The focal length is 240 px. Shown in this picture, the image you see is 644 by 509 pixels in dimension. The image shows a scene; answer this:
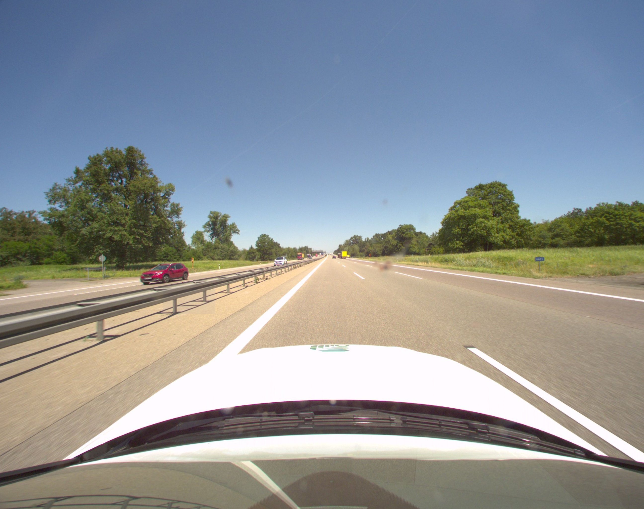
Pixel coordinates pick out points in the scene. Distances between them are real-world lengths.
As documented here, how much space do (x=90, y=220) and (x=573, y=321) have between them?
180 ft

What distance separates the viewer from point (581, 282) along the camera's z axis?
12.3 m

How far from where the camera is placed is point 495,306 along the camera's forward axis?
6.92 m

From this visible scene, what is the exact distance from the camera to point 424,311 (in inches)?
249

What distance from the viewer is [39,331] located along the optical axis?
3388mm

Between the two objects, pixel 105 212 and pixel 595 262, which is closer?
pixel 595 262

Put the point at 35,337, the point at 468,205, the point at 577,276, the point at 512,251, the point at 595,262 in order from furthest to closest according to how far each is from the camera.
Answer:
the point at 468,205
the point at 512,251
the point at 595,262
the point at 577,276
the point at 35,337

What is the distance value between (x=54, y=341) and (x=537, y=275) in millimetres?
21293

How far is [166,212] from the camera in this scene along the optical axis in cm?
4827

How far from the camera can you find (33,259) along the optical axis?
73.6 m

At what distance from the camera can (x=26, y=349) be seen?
4.26 metres

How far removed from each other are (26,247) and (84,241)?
2513 inches

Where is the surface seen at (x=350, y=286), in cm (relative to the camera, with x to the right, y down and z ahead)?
(118, 161, 1157)

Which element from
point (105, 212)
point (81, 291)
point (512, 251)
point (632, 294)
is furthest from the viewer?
point (105, 212)

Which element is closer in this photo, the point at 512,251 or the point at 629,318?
the point at 629,318

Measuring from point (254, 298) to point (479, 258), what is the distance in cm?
2540

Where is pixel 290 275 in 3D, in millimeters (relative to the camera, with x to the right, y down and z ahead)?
(-2822, 1755, 18905)

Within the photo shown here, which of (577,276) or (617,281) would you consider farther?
(577,276)

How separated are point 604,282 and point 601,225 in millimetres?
89758

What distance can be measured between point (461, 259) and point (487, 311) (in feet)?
81.8

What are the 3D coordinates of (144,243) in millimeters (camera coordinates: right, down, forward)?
(-31613, -1651, 41816)

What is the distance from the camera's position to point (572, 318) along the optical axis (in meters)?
5.52

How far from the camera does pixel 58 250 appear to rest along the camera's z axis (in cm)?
7797
